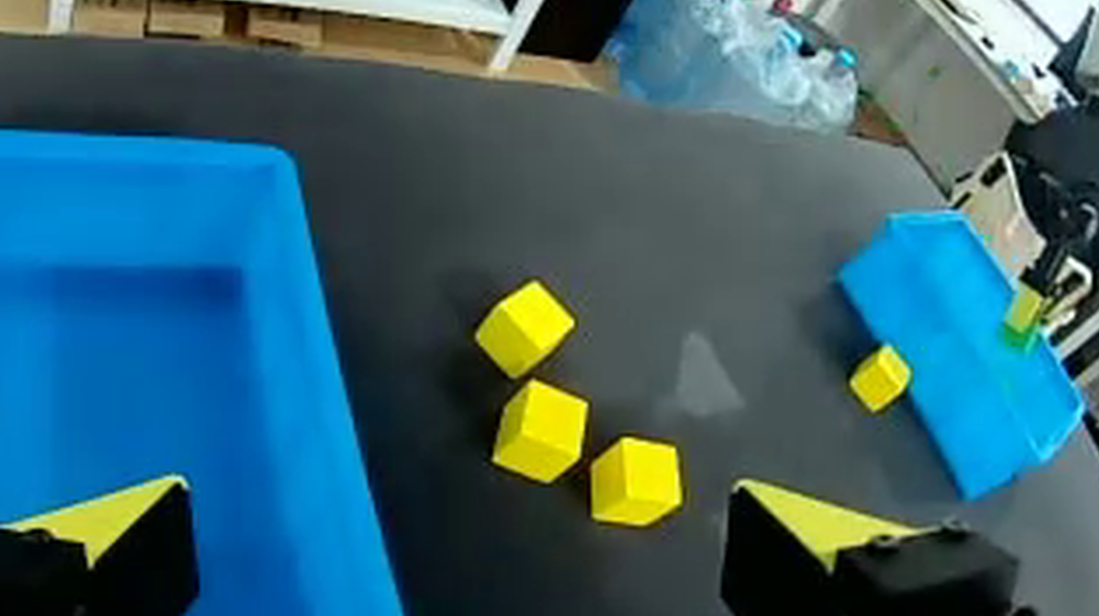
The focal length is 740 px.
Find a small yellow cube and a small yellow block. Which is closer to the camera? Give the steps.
Small yellow cube: pixel (880, 379), depth ≈ 44.0 cm
Small yellow block: pixel (530, 327), depth ≈ 34.2 cm
Comparison: 34.2 < 44.0
Answer: small yellow block
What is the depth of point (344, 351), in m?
0.33
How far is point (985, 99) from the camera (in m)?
2.29
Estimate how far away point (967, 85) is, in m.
2.35
